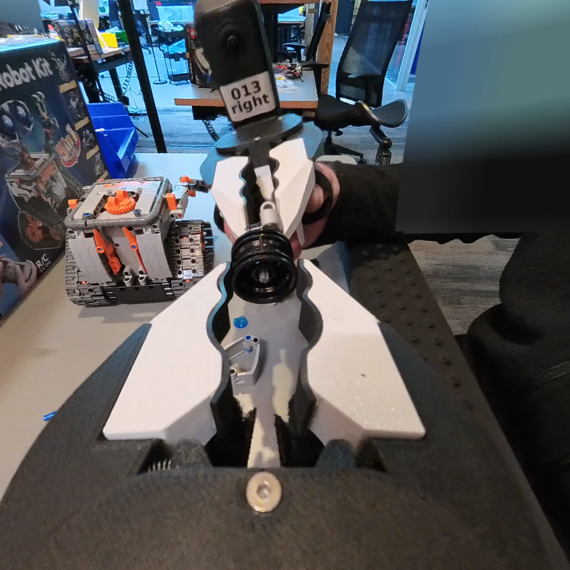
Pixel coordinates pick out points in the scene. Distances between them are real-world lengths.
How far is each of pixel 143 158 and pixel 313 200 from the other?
609 millimetres

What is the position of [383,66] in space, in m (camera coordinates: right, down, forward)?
(0.643, -1.441, 1.989)

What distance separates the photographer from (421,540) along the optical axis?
0.144 feet

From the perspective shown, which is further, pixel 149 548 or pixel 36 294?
pixel 36 294

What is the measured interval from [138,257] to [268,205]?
0.663 feet

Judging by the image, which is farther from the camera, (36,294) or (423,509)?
(36,294)

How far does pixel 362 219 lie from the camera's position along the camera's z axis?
14.56 inches

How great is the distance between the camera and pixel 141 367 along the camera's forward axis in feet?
0.243

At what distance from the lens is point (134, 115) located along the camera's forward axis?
3.305 meters

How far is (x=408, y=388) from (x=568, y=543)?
23.2 centimetres

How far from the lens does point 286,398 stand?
0.863ft

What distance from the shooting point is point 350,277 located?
0.367m

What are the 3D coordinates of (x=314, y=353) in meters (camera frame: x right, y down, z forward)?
(0.008, 0.020, 0.082)

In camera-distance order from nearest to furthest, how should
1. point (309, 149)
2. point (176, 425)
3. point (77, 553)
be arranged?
point (77, 553) → point (176, 425) → point (309, 149)

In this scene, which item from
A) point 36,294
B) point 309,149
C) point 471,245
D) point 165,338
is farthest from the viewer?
point 471,245

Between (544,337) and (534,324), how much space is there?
13 mm

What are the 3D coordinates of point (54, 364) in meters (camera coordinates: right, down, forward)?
(-0.236, 0.081, 0.274)

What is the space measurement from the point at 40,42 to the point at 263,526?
21.90 inches

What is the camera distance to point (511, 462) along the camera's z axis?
0.217 meters

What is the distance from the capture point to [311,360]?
0.261 ft

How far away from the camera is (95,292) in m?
0.306

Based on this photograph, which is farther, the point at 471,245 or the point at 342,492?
the point at 471,245

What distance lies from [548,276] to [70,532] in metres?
0.311
